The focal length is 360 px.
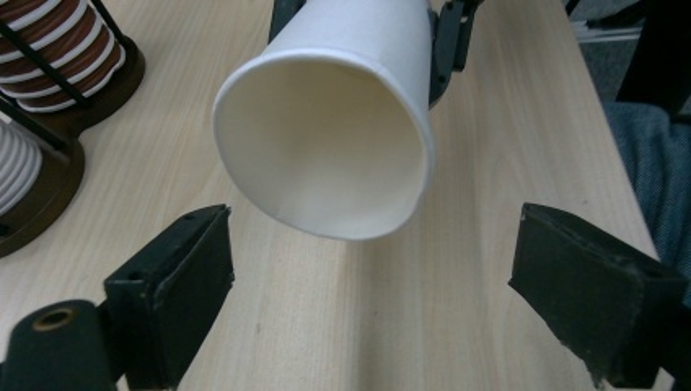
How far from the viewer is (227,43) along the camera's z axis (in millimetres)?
297

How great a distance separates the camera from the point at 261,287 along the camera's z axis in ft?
0.610

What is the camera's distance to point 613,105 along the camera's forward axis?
10.91 inches

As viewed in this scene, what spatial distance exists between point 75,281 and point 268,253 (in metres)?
0.115

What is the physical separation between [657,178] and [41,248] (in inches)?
15.58

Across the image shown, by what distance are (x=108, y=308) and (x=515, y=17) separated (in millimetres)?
304

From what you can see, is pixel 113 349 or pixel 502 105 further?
pixel 502 105

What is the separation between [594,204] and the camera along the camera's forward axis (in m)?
0.182

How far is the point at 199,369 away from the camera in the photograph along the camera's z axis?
169 mm

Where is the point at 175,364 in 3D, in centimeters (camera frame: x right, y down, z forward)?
(-3.2, 3.2, 6.6)

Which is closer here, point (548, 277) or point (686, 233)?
point (548, 277)

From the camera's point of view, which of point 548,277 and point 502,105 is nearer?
point 548,277

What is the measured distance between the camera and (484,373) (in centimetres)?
15.2

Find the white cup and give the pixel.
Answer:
(326, 147)

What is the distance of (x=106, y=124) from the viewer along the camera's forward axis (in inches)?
10.48

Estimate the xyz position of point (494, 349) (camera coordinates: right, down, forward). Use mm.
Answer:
(66, 68, 156)

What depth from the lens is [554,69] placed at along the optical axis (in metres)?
0.232
